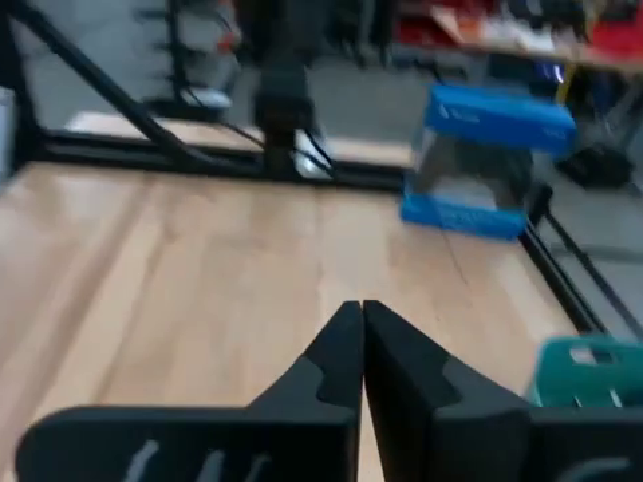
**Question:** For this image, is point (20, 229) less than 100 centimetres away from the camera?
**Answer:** Yes.

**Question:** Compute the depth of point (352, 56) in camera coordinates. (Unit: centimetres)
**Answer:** 370.2 centimetres.

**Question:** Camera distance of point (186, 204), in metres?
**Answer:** 0.584 metres.

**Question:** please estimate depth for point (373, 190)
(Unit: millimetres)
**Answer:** 671 millimetres.

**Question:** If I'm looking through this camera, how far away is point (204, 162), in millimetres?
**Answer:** 634 millimetres.

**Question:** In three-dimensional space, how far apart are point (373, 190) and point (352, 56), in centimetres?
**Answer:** 338.3 centimetres.

